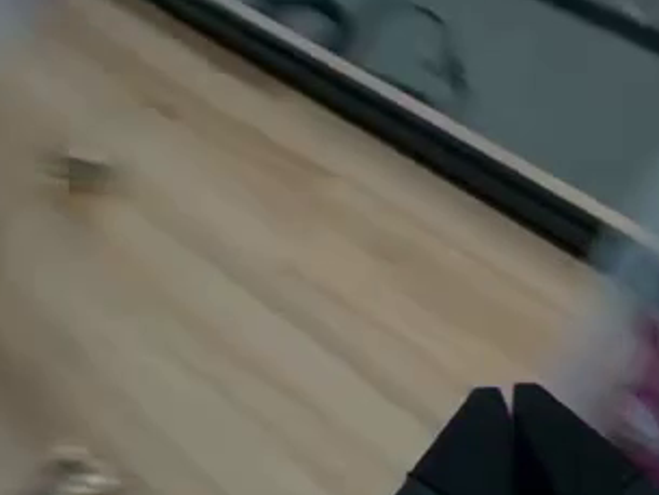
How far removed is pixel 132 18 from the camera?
57.2 centimetres

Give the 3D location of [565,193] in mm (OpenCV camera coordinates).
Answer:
(141, -32, 409)

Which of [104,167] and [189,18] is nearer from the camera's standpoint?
[104,167]

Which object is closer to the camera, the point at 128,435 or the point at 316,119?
the point at 128,435

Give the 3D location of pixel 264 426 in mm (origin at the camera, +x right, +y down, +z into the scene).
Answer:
(-34, 97, 381)

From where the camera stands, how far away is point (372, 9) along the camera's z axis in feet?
5.812

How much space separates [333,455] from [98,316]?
170 millimetres

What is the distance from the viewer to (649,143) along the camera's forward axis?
1423mm

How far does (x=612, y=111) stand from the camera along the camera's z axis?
148.5cm

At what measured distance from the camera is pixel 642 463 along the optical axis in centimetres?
30.2

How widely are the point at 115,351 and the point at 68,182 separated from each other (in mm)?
127

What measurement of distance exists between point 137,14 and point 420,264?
31.8 cm

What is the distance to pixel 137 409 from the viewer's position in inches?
15.78

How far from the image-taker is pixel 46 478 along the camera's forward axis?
1.275 ft

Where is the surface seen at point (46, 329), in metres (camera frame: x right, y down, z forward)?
(-0.167, 0.050, 0.439)

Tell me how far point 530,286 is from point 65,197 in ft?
1.010

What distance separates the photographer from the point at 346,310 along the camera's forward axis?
0.408 meters

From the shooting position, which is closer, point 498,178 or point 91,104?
point 498,178

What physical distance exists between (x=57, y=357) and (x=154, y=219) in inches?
4.04

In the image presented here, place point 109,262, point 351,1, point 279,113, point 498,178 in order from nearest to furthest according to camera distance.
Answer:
point 498,178 → point 109,262 → point 279,113 → point 351,1

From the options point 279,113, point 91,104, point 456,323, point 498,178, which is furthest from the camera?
point 91,104

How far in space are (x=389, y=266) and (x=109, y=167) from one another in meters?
0.208

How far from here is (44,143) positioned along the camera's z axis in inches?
20.44
